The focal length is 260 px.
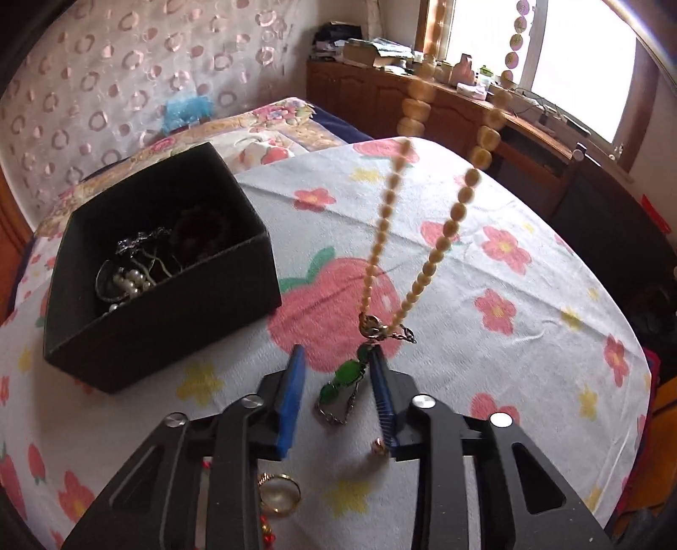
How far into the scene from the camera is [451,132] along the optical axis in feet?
3.315

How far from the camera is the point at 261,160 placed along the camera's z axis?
598 mm

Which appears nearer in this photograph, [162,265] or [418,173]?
[162,265]

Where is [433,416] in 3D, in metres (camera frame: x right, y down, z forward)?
(0.029, 0.039, 0.068)

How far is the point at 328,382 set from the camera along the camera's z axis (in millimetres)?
121

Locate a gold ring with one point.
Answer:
(282, 493)

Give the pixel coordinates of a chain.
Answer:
[339,391]

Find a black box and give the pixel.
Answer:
(165, 271)

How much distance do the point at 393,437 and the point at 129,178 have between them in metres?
0.212

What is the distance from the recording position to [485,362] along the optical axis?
131 mm

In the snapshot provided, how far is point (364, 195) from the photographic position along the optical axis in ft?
0.692

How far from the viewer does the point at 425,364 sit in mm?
130

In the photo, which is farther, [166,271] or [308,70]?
[308,70]

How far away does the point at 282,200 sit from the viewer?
0.653 ft

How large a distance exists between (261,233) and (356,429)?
0.097 metres

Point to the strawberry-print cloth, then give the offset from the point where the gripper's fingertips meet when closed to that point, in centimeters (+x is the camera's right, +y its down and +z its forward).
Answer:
(508, 275), offset (13.3, -4.4, 4.2)

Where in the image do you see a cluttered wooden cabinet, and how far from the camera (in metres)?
(452, 110), 0.932 metres

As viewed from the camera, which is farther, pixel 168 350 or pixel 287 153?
pixel 287 153

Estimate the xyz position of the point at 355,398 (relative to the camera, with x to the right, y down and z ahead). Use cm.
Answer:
(0.8, 5.3, 11.7)

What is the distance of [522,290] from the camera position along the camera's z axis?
16.5 centimetres

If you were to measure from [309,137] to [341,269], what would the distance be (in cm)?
91.6

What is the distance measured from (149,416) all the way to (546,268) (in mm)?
315

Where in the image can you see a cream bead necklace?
(438, 250)
